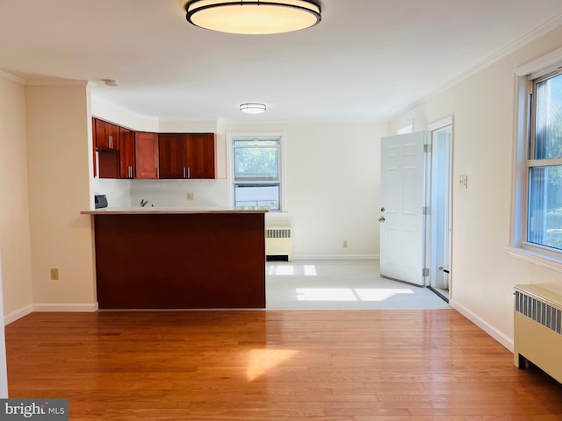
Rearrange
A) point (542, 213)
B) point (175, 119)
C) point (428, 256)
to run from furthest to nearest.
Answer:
point (175, 119), point (428, 256), point (542, 213)

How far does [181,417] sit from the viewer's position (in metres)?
2.46

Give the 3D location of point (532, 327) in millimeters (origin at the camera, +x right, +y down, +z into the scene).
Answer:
(1600, 745, 2807)

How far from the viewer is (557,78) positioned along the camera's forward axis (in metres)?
2.95

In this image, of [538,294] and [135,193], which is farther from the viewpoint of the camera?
[135,193]

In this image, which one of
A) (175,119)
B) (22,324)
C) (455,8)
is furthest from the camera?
(175,119)

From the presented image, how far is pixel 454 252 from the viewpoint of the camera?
4.46m

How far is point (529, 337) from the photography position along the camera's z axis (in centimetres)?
285

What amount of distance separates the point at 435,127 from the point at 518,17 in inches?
90.1

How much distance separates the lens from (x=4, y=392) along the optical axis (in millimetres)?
1668

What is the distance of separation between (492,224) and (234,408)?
8.22ft

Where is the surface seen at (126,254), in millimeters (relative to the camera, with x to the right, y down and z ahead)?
(-1590, 455, 4527)

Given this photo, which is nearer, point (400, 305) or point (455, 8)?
point (455, 8)

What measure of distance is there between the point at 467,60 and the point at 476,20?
983 mm

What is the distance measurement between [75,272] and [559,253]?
4.24 m

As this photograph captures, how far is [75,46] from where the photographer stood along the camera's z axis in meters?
3.18

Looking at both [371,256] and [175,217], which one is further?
[371,256]

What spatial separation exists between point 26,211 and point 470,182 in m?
4.28

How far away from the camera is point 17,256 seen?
13.9ft

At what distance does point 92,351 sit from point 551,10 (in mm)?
3925

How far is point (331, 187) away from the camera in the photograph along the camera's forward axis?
725 centimetres

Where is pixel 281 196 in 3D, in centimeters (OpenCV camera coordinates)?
(1, -23, 736)

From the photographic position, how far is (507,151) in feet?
11.1
